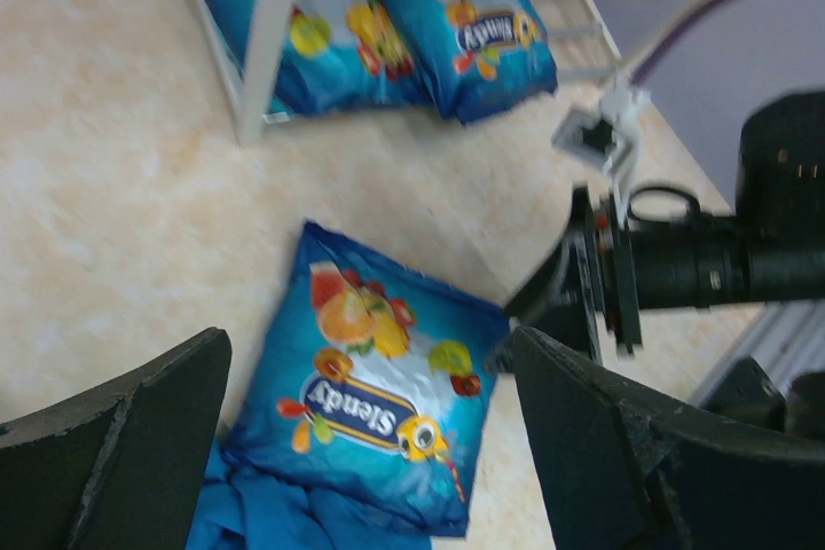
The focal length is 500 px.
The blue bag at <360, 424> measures 18 cm across.
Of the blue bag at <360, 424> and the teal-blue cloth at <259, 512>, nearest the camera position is the teal-blue cloth.
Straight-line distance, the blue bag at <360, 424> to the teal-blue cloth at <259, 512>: 8 cm.
